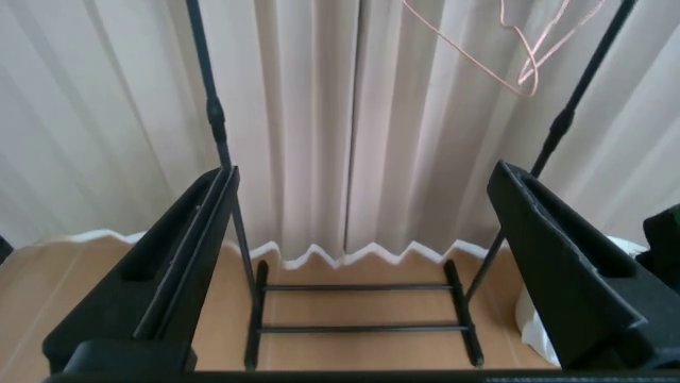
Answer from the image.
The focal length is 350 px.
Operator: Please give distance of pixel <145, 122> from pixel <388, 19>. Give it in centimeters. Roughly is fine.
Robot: 75
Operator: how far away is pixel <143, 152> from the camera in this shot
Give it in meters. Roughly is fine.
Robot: 1.13
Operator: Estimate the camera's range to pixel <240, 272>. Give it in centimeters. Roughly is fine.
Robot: 138
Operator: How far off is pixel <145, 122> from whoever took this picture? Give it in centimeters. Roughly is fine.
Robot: 102
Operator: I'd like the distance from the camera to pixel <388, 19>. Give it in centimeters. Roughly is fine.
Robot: 82
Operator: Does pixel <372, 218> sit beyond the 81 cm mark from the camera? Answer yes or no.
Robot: Yes
